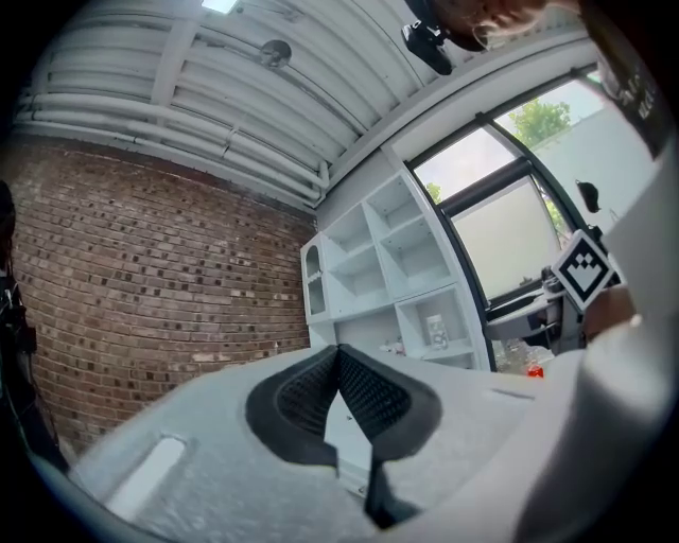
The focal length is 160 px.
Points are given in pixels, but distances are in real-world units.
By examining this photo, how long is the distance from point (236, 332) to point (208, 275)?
16.34 inches

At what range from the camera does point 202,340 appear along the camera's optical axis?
0.715 metres

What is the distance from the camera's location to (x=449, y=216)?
1116 mm

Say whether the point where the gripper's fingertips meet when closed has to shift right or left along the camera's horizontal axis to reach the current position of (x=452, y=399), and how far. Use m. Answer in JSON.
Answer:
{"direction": "right", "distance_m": 0.034}

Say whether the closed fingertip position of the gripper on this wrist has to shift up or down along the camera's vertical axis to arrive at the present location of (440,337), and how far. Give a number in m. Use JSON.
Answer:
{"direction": "down", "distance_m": 0.235}

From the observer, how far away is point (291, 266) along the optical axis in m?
1.391

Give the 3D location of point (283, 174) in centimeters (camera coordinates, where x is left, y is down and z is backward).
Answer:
(50.6, -85.3, -131.9)

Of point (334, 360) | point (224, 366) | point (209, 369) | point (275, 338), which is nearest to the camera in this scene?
point (334, 360)

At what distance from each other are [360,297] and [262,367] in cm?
111.2

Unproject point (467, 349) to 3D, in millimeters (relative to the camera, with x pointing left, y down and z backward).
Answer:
(-465, 300, -448)

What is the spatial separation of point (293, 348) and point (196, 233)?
3.583 ft

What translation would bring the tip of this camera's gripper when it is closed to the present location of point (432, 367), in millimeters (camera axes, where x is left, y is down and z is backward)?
(-40, -1, 42)

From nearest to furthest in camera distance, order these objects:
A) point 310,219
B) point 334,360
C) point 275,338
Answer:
point 334,360
point 275,338
point 310,219

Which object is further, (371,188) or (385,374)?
(371,188)

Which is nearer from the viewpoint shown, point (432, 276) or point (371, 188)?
point (432, 276)

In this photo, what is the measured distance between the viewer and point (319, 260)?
1.130 metres

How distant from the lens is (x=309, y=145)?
1422 mm

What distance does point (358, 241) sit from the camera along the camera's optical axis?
1.249 metres

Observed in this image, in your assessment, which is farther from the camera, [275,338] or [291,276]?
[291,276]

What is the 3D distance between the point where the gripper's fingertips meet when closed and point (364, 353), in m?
0.020

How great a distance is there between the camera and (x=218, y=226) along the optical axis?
1034 millimetres

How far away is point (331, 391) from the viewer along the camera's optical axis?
0.313 ft

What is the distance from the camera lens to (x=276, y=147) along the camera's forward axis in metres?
1.358

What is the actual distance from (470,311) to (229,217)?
1.605 meters

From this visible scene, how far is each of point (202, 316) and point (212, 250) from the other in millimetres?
456

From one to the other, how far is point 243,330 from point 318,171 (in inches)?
69.02

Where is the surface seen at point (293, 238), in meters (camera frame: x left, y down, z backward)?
(0.449, -0.284, -1.542)
